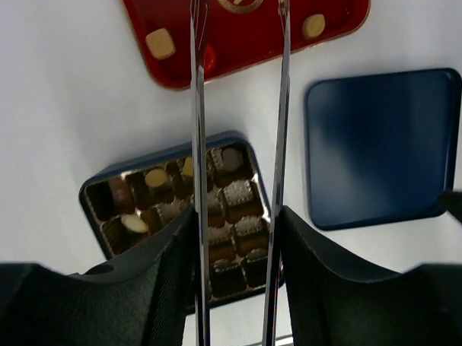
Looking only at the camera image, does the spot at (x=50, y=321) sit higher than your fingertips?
no
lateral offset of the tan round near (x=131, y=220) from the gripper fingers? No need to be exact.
127 millimetres left
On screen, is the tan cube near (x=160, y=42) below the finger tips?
no
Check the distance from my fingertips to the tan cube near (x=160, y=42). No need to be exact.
234 millimetres
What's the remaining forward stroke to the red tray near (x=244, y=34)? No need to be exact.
238 millimetres
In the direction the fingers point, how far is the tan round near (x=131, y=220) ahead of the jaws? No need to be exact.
101 millimetres
